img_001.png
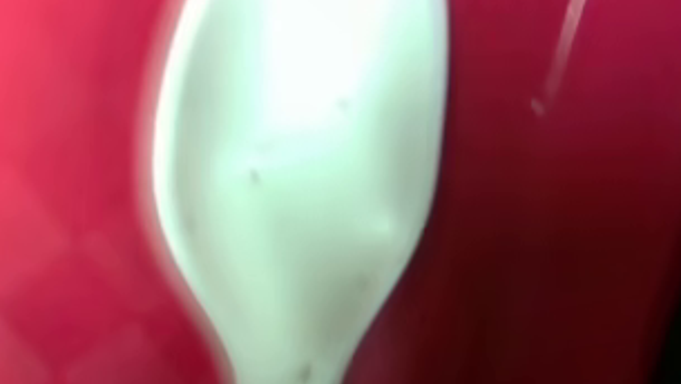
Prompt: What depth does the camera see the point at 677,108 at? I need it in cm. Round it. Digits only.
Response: 9

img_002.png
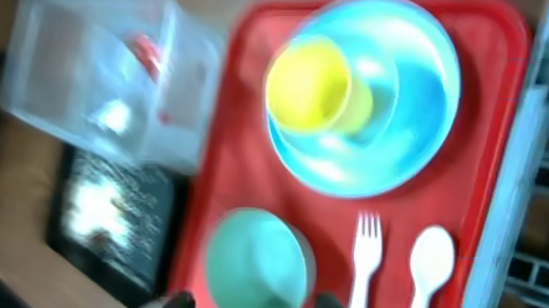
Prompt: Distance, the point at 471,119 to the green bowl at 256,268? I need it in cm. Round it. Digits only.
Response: 26

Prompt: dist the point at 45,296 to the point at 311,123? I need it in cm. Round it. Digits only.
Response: 60

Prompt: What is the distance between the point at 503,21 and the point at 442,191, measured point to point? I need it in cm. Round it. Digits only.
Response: 15

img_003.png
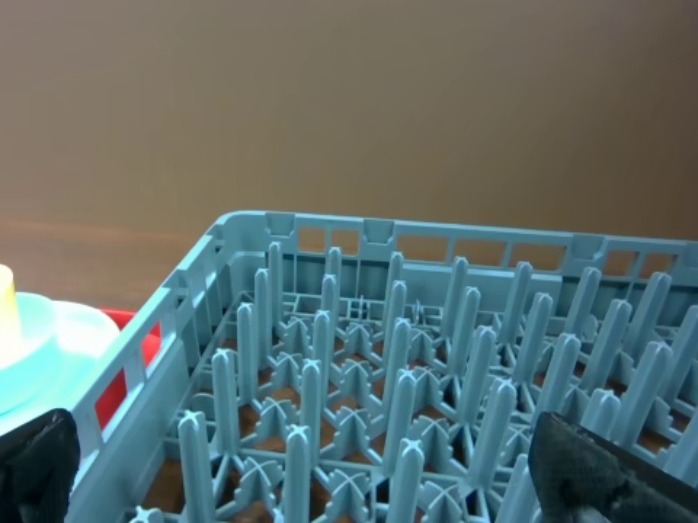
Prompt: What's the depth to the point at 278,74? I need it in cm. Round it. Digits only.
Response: 55

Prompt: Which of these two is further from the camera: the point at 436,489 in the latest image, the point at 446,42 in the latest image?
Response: point at 446,42 in the latest image

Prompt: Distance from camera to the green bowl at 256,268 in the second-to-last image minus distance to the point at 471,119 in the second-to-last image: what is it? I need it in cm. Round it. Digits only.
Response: 9

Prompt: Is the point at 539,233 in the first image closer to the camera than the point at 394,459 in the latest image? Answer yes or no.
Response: yes

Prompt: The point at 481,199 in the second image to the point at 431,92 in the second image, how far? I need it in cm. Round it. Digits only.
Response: 10

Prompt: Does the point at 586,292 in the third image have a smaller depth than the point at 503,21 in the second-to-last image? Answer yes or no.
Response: no

